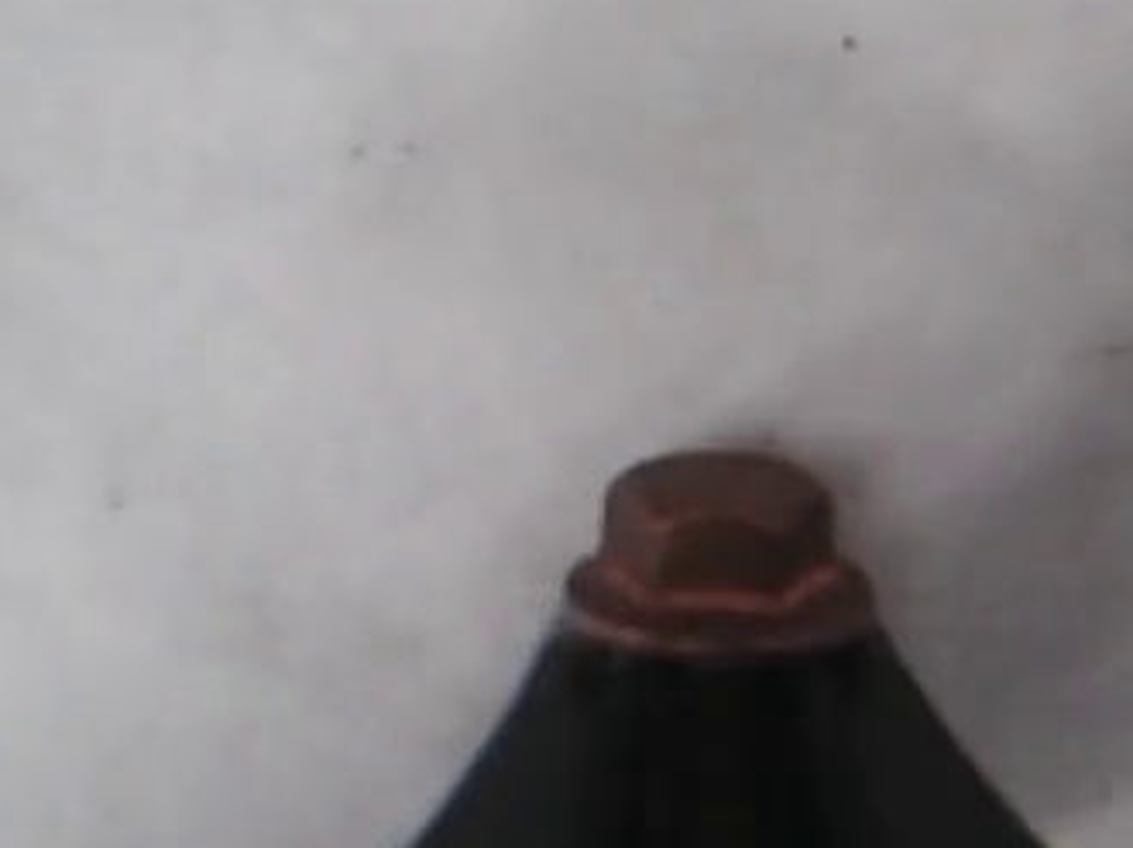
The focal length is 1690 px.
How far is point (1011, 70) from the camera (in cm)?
12.5
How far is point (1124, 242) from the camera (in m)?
0.126
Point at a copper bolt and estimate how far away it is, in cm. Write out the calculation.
Location: (719, 551)
Opposite edges: (592, 554), (846, 554)
Apparent size = 846 - 592 = 254 px
Real size ≈ 1.8 cm
Depth = focal length · real size / apparent size = 1690 · 1.8 / 254 = 12.0 cm
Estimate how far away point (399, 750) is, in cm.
12.7
